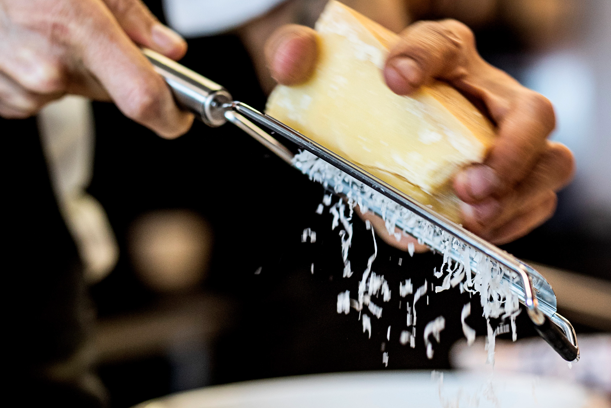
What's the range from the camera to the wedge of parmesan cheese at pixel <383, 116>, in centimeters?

82.4cm.

